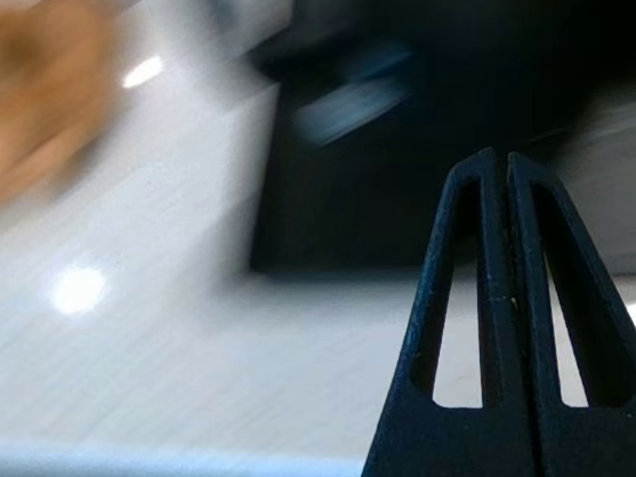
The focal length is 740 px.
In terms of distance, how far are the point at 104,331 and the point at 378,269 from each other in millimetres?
131

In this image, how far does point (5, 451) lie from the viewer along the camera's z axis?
1.161 feet

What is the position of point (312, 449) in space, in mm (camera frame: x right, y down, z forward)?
(-1, 87, 313)

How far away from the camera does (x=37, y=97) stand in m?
0.400

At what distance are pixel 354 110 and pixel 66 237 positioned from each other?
6.18 inches

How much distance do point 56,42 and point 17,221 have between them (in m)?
0.097

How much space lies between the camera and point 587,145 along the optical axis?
1.095 feet

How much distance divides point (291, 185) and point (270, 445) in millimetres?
123

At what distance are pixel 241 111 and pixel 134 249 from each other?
0.292 feet

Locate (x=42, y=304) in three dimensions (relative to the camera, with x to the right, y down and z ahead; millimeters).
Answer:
(-129, 31, 379)

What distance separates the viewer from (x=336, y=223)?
35.2 centimetres

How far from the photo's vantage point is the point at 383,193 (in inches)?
13.85

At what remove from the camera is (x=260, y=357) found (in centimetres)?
33.6

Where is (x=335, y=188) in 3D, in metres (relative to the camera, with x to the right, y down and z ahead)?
(0.009, -0.024, 0.359)

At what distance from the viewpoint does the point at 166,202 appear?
0.385m

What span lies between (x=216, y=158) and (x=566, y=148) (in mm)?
176

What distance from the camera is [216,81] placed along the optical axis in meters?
0.411

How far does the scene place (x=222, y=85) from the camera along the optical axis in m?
0.409
